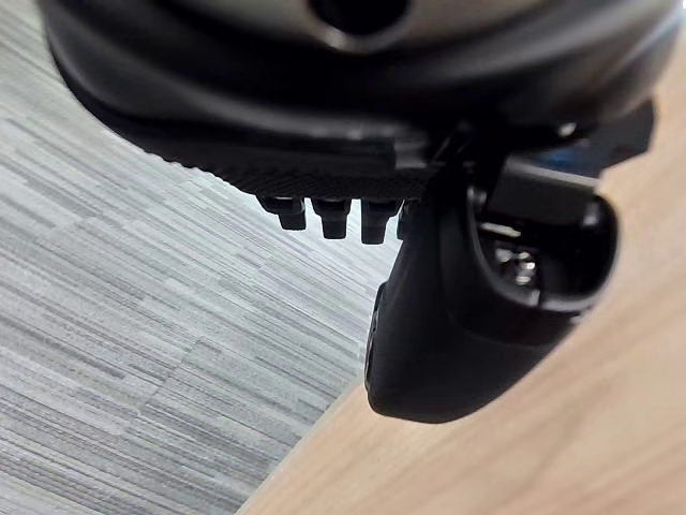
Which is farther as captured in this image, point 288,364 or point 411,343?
point 288,364

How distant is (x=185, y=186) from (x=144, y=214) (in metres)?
0.313

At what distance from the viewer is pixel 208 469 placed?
635 mm

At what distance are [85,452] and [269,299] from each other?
611 millimetres

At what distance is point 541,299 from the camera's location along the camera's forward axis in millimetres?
43

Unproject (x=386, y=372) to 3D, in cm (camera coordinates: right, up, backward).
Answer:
(0.6, -2.1, -6.8)

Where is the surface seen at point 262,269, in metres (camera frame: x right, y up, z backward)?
(-0.357, 0.018, -1.188)

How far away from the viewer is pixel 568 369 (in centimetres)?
9.3

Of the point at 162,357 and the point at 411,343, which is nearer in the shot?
the point at 411,343

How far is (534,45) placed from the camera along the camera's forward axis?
0.036 m

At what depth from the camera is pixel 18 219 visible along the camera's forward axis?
78.8cm

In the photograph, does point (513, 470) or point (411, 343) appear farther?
point (513, 470)

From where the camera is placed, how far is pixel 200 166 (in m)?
0.060

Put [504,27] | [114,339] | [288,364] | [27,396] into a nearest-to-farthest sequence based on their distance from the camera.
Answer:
[504,27] → [27,396] → [114,339] → [288,364]

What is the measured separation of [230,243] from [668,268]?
4.141 ft

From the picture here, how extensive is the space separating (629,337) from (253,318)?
0.991m

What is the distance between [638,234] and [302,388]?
0.905 meters

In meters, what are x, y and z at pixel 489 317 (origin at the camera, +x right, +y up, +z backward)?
(0.019, -0.006, -0.046)

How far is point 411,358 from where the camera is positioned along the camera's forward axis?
0.061 metres

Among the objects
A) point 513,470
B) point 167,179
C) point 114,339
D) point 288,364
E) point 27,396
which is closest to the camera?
point 513,470

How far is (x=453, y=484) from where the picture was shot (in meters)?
0.120

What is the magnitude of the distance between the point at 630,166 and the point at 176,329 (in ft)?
3.029

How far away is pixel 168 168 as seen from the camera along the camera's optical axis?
1.333 metres
